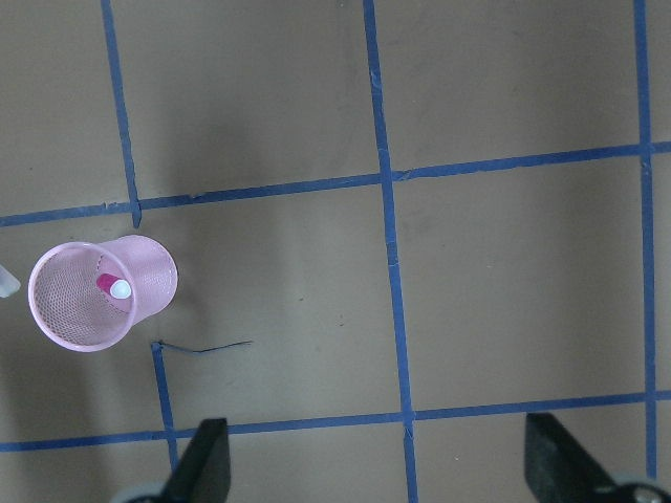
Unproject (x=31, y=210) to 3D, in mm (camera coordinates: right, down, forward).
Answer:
(-303, -41, 482)

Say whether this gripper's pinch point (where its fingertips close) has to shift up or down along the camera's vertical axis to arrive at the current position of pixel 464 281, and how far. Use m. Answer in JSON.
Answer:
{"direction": "up", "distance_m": 0.029}

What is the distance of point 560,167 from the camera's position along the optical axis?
0.448m

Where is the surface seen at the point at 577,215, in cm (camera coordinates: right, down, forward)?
(22.3, -3.4, 45.3)

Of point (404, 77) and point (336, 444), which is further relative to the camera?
point (336, 444)

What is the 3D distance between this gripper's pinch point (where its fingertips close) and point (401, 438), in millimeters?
361

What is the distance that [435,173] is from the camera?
0.455 metres

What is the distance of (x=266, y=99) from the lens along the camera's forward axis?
455 millimetres

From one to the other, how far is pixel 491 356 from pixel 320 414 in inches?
7.06

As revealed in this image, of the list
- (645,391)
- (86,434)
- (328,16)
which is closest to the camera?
(328,16)

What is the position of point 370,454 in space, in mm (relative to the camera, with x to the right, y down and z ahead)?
(34, 206, 496)

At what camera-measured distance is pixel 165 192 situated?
47.2 centimetres

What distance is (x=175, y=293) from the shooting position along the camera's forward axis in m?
0.485

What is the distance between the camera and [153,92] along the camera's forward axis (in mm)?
460

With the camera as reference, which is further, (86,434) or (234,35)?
(86,434)

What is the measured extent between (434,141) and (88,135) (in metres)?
0.330

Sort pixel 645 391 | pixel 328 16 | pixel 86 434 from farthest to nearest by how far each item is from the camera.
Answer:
1. pixel 86 434
2. pixel 645 391
3. pixel 328 16

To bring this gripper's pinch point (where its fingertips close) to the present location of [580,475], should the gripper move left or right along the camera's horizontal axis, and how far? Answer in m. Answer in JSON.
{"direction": "right", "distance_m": 0.044}

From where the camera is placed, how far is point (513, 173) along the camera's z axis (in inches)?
17.77

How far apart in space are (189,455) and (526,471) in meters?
0.098

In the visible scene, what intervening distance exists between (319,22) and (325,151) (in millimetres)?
115

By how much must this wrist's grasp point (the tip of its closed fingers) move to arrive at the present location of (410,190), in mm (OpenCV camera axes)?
(57, -115, 298)

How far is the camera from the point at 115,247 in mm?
406

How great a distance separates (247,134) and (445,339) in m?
0.273

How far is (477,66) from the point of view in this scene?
440mm

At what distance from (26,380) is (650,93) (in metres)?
0.670

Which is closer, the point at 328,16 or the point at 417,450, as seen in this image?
the point at 328,16
